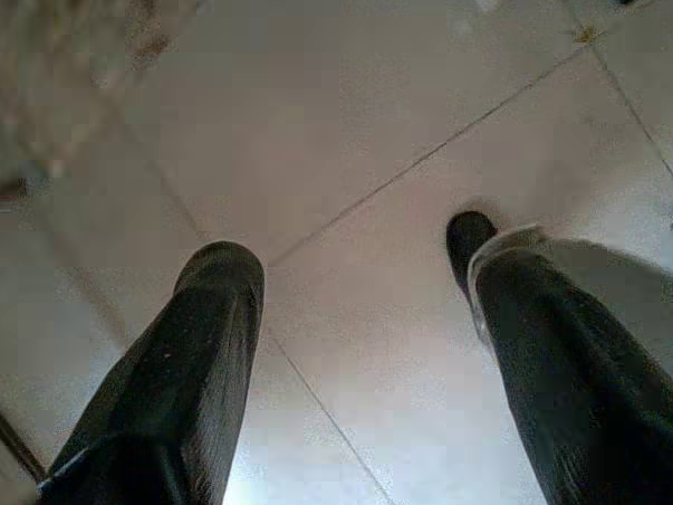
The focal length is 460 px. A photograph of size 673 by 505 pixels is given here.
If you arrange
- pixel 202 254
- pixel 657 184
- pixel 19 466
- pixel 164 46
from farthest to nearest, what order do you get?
pixel 19 466, pixel 164 46, pixel 657 184, pixel 202 254

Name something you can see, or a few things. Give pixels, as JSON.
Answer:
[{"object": "pale tiled floor", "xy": [351, 150]}]

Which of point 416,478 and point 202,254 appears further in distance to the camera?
point 416,478

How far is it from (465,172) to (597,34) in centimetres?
23.1

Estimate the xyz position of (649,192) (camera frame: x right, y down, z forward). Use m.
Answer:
(0.401, -0.077, 0.572)

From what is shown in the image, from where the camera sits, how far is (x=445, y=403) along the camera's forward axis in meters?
0.641

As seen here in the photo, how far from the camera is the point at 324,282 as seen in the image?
0.645 metres

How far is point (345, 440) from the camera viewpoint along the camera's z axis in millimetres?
674

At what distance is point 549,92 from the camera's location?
57.1cm

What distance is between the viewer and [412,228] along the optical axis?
0.617 meters

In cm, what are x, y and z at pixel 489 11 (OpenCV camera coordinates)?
(19.3, -30.4, 56.4)

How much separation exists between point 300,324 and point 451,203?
27.1 centimetres

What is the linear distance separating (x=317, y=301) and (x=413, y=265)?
0.475 ft

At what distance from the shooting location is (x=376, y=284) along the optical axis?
634mm

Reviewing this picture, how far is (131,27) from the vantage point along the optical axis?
65.0 cm

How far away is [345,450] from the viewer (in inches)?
26.62

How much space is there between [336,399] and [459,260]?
271 millimetres

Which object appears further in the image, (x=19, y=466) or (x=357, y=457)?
(x=19, y=466)
